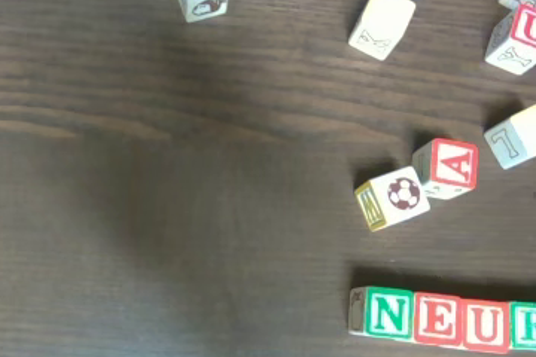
* **breadth of the red-faced cube at (447, 158):** 0.037 m
* **depth of the red-faced cube at (447, 158):** 0.306 m
